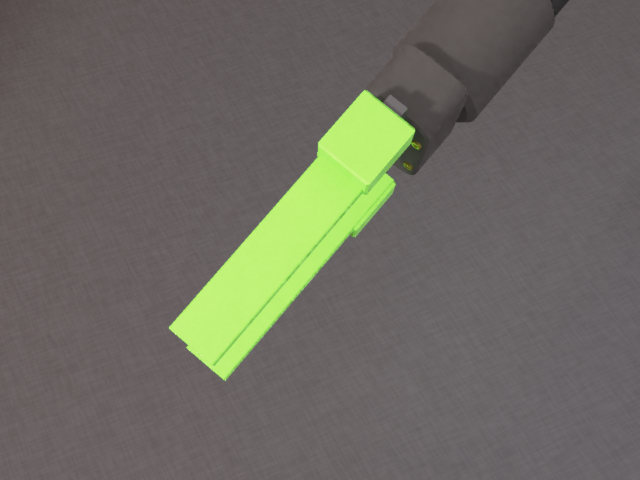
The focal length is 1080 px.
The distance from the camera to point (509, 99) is 100.1 centimetres.
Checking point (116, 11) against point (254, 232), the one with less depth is point (254, 232).
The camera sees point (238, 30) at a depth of 104.5 centimetres.
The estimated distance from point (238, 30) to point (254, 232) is 64.3 centimetres.
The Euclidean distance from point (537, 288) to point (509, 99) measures 21.9 centimetres.
